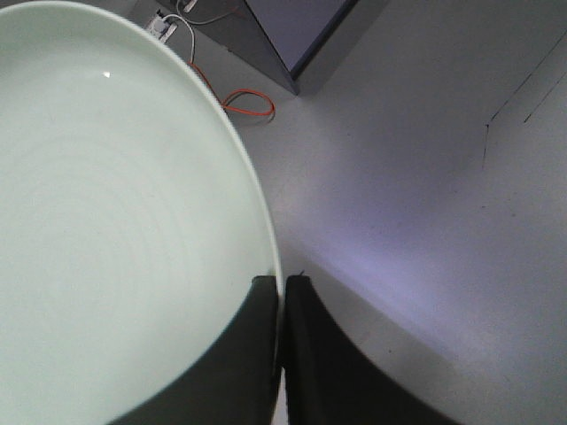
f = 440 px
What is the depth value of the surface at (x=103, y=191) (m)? 0.150
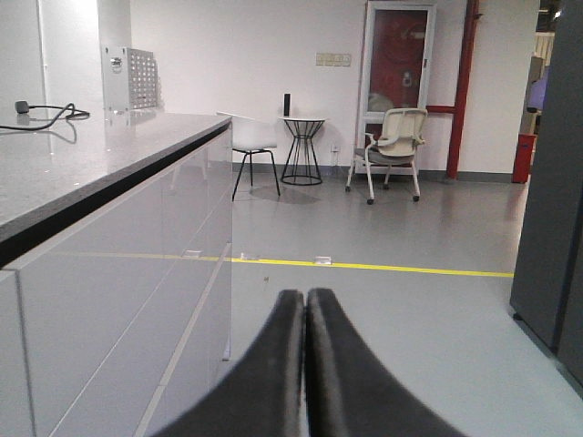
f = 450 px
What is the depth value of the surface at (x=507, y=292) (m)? 2.494
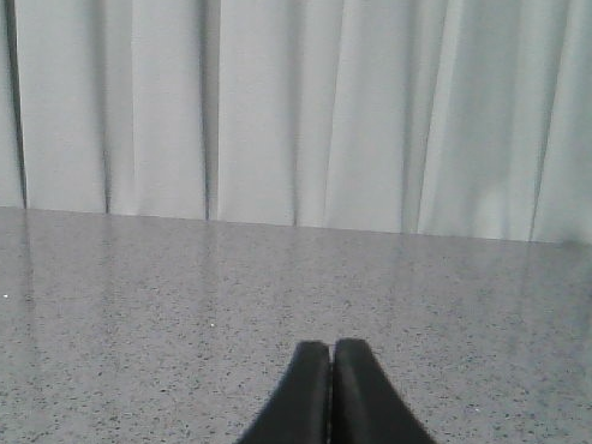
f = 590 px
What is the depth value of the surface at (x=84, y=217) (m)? 0.757
